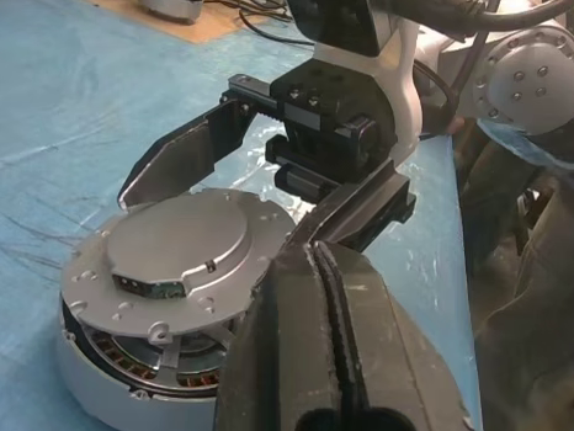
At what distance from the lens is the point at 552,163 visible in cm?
31.2

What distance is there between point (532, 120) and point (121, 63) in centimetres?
38.7

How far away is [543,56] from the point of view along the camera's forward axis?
0.786ft

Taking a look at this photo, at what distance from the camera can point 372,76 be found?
20.5 cm

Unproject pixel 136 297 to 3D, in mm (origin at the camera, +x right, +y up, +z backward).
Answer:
(-51, -28, -161)

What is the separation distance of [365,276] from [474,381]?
22.1 cm

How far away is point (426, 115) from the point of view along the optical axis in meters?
0.22

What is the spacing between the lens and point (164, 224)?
0.18m

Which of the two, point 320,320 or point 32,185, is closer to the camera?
point 320,320

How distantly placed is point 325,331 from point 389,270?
0.26 m

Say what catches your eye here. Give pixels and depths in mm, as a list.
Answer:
- lid (180,251): 168 mm

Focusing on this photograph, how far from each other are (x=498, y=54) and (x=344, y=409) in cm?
22.5

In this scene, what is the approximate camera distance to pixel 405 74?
0.666 feet

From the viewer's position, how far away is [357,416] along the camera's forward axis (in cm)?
6.2

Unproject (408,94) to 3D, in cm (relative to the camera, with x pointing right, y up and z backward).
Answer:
(5.0, 5.1, -20.6)

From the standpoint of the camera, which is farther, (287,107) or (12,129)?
(12,129)

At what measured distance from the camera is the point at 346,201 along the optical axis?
0.17 m

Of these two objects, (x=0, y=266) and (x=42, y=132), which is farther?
(x=42, y=132)
